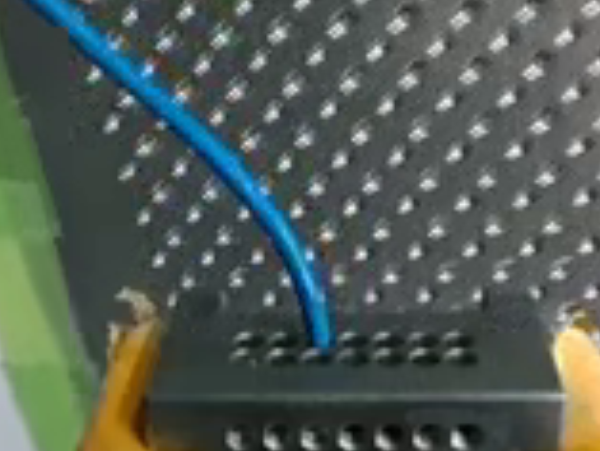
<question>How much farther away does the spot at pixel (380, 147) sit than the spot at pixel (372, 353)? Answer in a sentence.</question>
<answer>Depth difference is 0.271 metres.</answer>
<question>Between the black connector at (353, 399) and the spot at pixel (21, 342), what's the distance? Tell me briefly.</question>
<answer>Estimated: 0.395 metres.</answer>
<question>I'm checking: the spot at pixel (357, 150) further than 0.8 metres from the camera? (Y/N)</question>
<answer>N</answer>
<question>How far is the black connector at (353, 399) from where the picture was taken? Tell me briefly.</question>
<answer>Looks like 0.111 metres.</answer>
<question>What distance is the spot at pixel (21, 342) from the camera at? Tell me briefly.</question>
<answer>Roughly 0.485 metres from the viewpoint.</answer>
